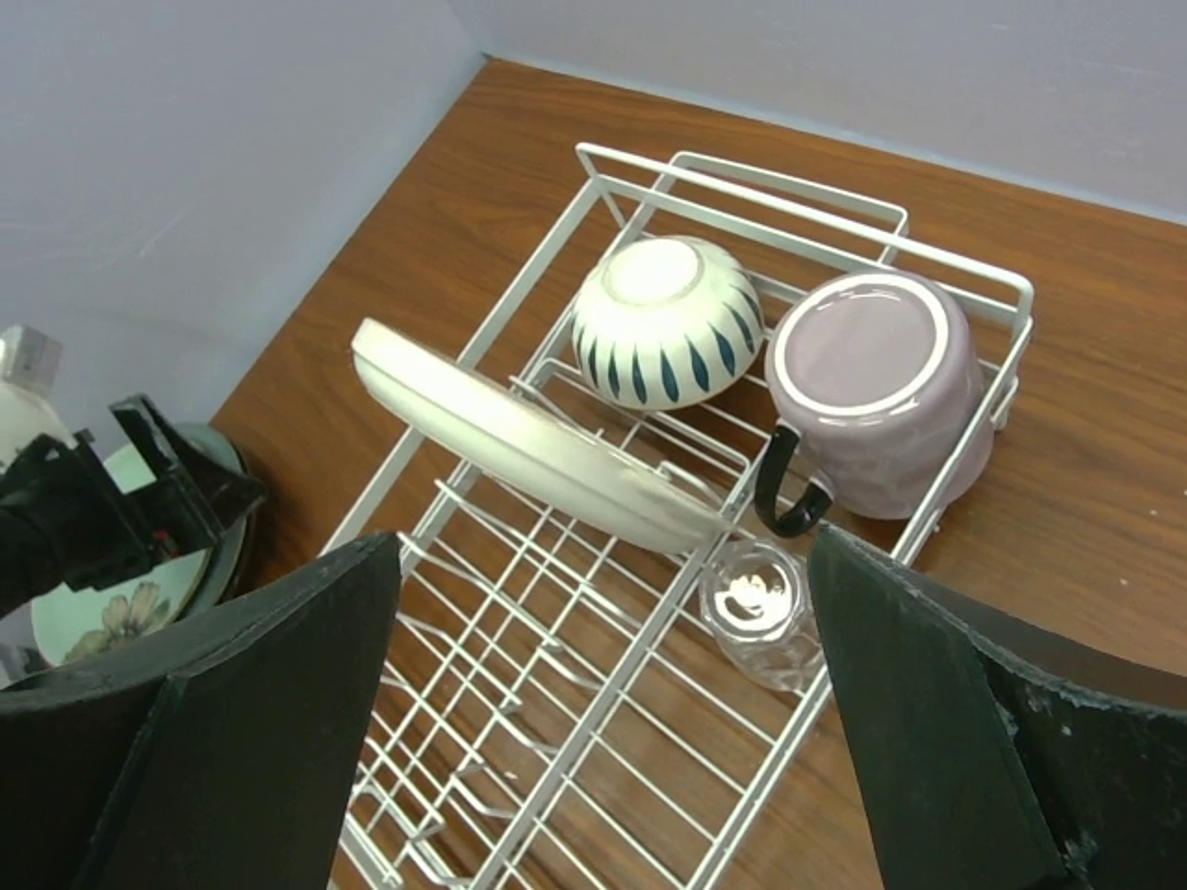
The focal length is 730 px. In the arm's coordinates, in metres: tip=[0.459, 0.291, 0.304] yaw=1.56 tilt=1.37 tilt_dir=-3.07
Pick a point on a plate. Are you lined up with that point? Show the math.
Plate: at (542, 455)
Going straight down, the gripper lands at: (811, 716)
Error right in the image ≈ -0.052 m
Error up in the image ≈ 0.062 m
Image right, in the arm's axes = (cos(yaw), sin(yaw)) = (cos(1.56), sin(1.56)) = (0.011, 1.000)
Image up, in the arm's axes = (-sin(yaw), cos(yaw)) = (-1.000, 0.011)
Move = error right · image right + error up · image up = -0.052 · (0.011, 1.000) + 0.062 · (-1.000, 0.011) = (-0.063, -0.051) m
Goal = tip + move = (0.459, 0.291) + (-0.063, -0.051) = (0.396, 0.240) m
Length of the move = √((-0.063)² + (-0.051)²) = 0.081 m
Lined up (within 0.02 m)? 0.081 ≥ 0.02, so no
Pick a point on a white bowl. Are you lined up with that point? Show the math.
White bowl: at (664, 314)
Going straight down, the gripper lands at: (811, 716)
Error right in the image ≈ -0.036 m
Error up in the image ≈ 0.190 m
Image right, in the arm's axes = (cos(yaw), sin(yaw)) = (cos(1.56), sin(1.56)) = (0.011, 1.000)
Image up, in the arm's axes = (-sin(yaw), cos(yaw)) = (-1.000, 0.011)
Move = error right · image right + error up · image up = -0.036 · (0.011, 1.000) + 0.190 · (-1.000, 0.011) = (-0.190, -0.034) m
Goal = tip + move = (0.459, 0.291) + (-0.190, -0.034) = (0.269, 0.257) m
Length of the move = √((-0.190)² + (-0.034)²) = 0.193 m
Lined up (within 0.02 m)? 0.193 ≥ 0.02, so no
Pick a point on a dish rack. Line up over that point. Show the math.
Dish rack: at (525, 737)
Going straight down, the gripper lands at: (811, 716)
Error right in the image ≈ -0.165 m
Error up in the image ≈ -0.004 m
Image right, in the arm's axes = (cos(yaw), sin(yaw)) = (cos(1.56), sin(1.56)) = (0.011, 1.000)
Image up, in the arm's axes = (-sin(yaw), cos(yaw)) = (-1.000, 0.011)
Move = error right · image right + error up · image up = -0.165 · (0.011, 1.000) + (-0.004) · (-1.000, 0.011) = (0.002, -0.165) m
Goal = tip + move = (0.459, 0.291) + (0.002, -0.165) = (0.461, 0.126) m
Length of the move = √(0.002² + (-0.165)²) = 0.165 m
Lined up before moving (within 0.02 m)? 0.165 ≥ 0.02, so no
